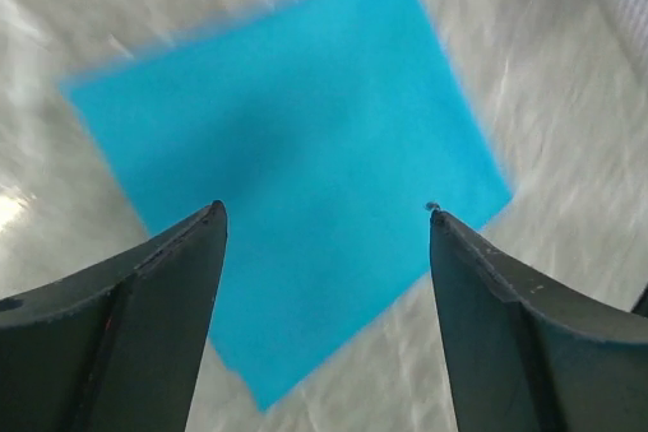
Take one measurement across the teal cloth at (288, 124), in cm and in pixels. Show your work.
Physical size ≈ 20.5 cm
Opposite edges: (230, 26), (392, 301)
Apparent size = √((392 - 230)² + (301 - 26)²) = 319 px
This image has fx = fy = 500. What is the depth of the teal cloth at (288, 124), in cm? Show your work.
Depth = focal length × physical size / apparent size = 500 × 20.5 / 319 = 32.1 cm
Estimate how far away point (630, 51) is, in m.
0.491
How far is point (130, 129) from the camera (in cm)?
26.8
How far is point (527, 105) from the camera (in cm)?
41.5
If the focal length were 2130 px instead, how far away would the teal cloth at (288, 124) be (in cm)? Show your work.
Depth = focal length × physical size / apparent size = 2130 × 20.5 / 319 = 136.9 cm
